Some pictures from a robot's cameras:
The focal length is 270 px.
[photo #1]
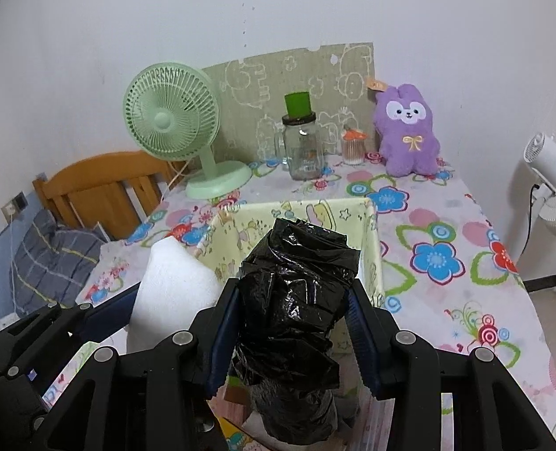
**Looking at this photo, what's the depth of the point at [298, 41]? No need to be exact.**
0.52 m

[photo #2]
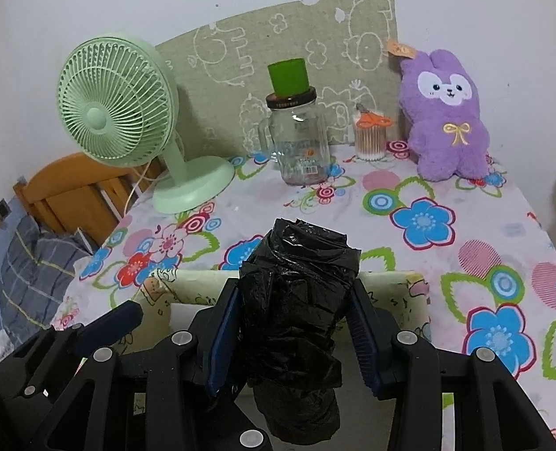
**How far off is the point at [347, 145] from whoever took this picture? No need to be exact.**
0.48 m

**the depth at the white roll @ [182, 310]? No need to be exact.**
0.18 m

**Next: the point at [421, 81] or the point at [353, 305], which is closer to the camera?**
The point at [353, 305]

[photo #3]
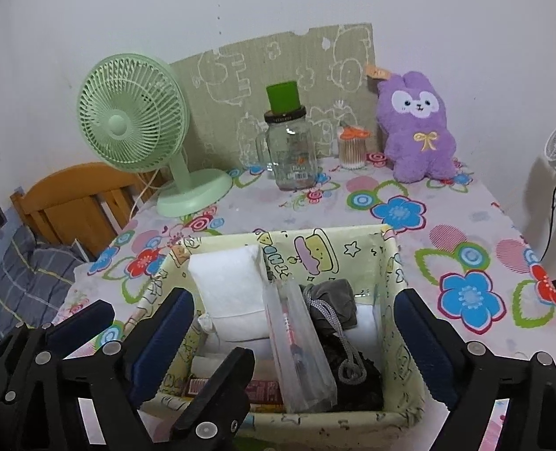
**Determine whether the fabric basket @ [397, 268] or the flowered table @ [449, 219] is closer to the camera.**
The fabric basket

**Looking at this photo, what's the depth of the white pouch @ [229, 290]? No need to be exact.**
0.22 m

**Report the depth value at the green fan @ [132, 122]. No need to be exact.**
0.35 m

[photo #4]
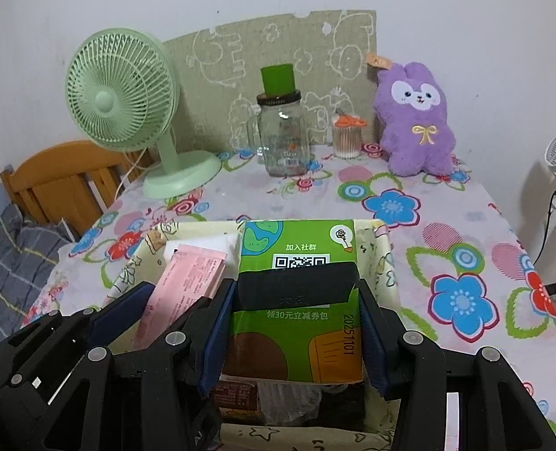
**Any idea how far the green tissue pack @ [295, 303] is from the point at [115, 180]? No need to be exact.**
0.76 m

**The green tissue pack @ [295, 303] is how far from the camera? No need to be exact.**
0.10 m

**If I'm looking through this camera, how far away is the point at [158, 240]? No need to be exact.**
0.22 m

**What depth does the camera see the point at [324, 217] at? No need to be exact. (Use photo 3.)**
0.40 m

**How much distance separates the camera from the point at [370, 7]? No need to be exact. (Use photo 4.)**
0.36 m

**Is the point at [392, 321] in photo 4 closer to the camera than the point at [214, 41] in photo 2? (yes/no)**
Yes

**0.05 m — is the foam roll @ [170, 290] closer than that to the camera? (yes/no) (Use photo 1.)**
No

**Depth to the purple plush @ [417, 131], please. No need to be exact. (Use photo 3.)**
0.39 m

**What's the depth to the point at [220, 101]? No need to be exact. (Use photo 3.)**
0.54 m

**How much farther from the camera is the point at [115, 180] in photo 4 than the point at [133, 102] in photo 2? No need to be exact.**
0.39 m

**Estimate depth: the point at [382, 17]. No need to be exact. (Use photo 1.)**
0.45 m

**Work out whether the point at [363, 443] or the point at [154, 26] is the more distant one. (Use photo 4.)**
The point at [154, 26]

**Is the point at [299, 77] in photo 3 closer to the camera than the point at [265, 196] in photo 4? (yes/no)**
No

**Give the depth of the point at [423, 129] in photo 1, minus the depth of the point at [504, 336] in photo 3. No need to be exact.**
0.31 m

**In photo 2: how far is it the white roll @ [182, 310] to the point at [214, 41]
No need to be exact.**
0.46 m

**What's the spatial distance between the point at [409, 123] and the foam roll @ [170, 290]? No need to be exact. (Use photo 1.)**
0.54 m

